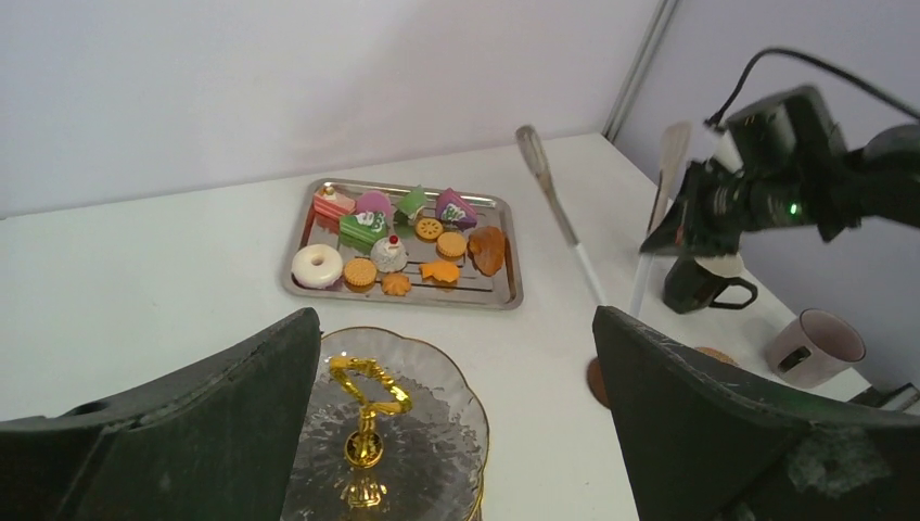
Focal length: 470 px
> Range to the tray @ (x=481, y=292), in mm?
around 704 mm
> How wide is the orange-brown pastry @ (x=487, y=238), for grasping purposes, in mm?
around 56 mm
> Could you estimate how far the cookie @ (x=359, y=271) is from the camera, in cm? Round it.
around 68 cm
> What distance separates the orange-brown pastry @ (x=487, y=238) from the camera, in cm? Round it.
around 75 cm
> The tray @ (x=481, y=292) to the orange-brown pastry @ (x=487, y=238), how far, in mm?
around 99 mm
